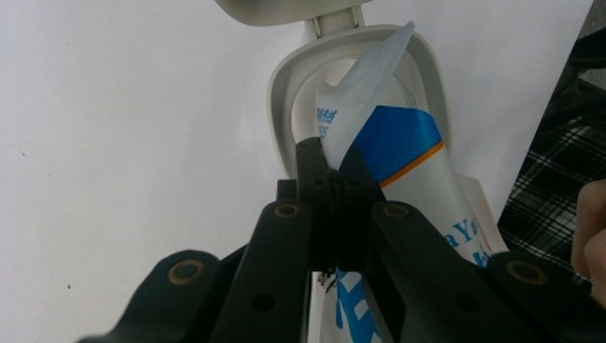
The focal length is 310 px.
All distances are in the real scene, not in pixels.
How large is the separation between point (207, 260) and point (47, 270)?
0.28 meters

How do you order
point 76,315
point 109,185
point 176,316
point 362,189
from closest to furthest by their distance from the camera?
point 176,316 → point 362,189 → point 109,185 → point 76,315

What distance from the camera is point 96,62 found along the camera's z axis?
223mm

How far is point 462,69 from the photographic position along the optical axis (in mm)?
225

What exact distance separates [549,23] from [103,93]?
326 mm

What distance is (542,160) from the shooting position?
31.9cm

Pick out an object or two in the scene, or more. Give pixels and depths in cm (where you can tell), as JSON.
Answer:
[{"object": "pouch", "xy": [399, 153]}, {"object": "white open-lidded container", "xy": [286, 86], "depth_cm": 12.3}]

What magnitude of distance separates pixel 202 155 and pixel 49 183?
12.4 cm

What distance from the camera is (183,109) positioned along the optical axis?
229 mm

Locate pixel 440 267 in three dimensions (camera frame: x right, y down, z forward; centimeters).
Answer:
(2.7, 1.9, 6.0)

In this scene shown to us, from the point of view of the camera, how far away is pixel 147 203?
0.24 metres

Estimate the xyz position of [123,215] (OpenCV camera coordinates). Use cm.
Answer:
(-14.3, 3.4, 24.5)

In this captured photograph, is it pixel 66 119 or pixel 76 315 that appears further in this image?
pixel 76 315

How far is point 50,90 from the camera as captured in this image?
0.23 metres

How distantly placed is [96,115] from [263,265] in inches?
9.12

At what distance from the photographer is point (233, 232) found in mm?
248

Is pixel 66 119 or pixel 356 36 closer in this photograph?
pixel 356 36

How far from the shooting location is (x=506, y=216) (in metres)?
0.33
